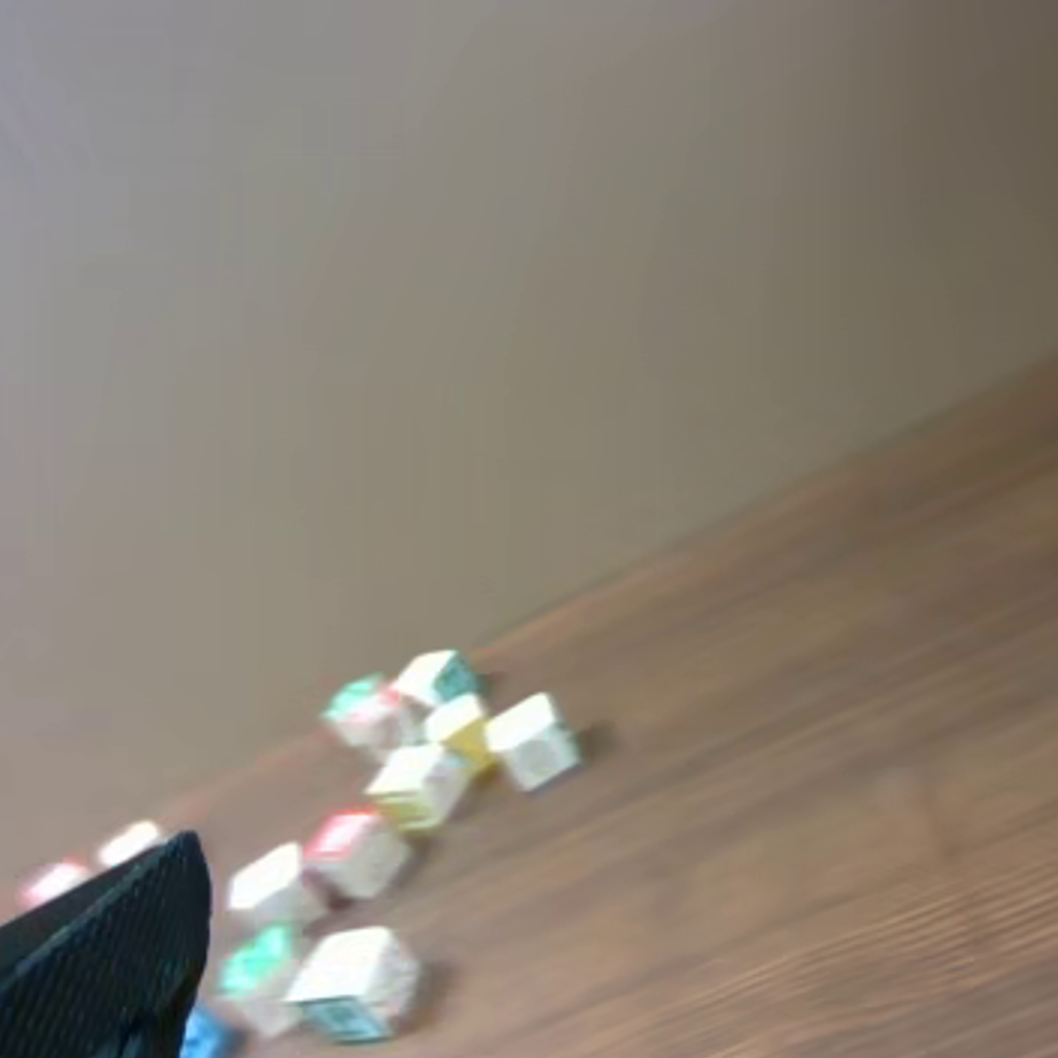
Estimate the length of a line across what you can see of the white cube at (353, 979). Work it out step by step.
Actual size ≈ 4.5 cm
Edges: (312, 952), (407, 1015)
Apparent size = √((407 − 312)² + (1015 − 952)²) = 114 px
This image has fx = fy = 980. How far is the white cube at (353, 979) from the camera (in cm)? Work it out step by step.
Depth = focal length × actual size / apparent size = 980 × 4.5 / 114 = 38.7 cm
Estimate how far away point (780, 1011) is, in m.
0.300
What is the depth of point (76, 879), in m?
0.573
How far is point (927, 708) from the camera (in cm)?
38.8
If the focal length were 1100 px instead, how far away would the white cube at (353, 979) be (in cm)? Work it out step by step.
Depth = focal length × actual size / apparent size = 1100 × 4.5 / 114 = 43.4 cm
